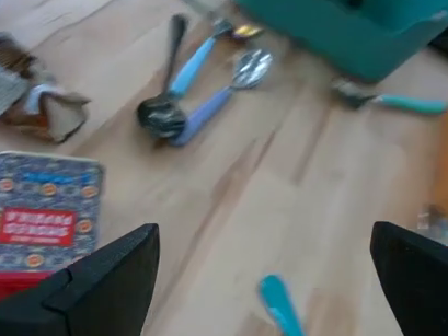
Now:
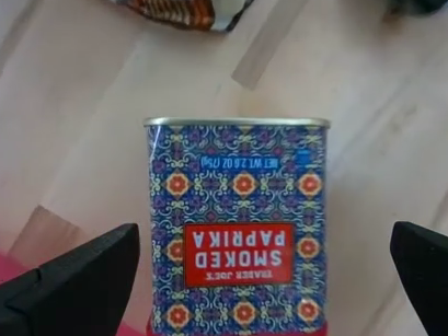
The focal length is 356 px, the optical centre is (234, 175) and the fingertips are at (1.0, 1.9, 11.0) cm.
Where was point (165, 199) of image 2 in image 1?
out of view
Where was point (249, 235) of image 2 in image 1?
[48, 217]
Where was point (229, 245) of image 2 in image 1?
[33, 221]
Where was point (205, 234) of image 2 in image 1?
[17, 213]
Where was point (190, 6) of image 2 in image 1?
[39, 122]
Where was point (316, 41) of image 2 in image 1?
[114, 153]
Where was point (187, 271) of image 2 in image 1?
out of view
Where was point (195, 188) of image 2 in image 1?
[17, 188]
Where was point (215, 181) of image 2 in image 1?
[31, 185]
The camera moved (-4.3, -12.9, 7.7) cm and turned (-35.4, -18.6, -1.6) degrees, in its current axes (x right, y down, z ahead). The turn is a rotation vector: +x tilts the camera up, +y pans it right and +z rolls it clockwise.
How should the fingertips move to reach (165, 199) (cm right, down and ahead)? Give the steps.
Same point in image 1: out of view, so can't triangulate
Depth ≈ 11.9 cm
Right of the camera = (x - centre x) × depth / focal length = (165 - 234) × 11.9 / 356 = -2.3 cm
Down from the camera = (y - centre y) × depth / focal length = (199 - 175) × 11.9 / 356 = 0.8 cm
Offset = (right, down, depth) - fingertips = (-2.3, 0.8, 11.9) - (1.0, 1.9, 11.0) = (-3.3, -1.1, 0.9) cm
Would closing now pinch that exact spot? maybe
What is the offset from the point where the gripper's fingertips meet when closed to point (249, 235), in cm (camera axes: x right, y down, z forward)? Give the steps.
Same point in image 1: (48, 217)
Lens distortion: small
Without the rotation = (48, 217) rotated by (35.4, 18.6, 1.6) degrees = (169, -17)
Shift in y = -17 - 235 = -252 px
Pixels from centre = -17 - 175 = -192 px
Depth = (focal length × move down - pixels from centre × move ahead) / shift = (356 × (-12.9) - (-192) × 7.7) / (-252) = (-4592.4 - (-1478.4)) / (-252) = -3114 / (-252) = 12.4 cm
Right of the camera = (x - centre x) × depth / focal length = (249 - 234) × 12.4 / 356 = 0.5 cm
Down from the camera = (y - centre y) × depth / focal length = (235 - 175) × 12.4 / 356 = 2.1 cm
Offset = (right, down, depth) - fingertips = (0.5, 2.1, 12.4) - (1.0, 1.9, 11.0) = (-0.5, 0.2, 1.4) cm
Would closing now pinch that exact spot? maybe
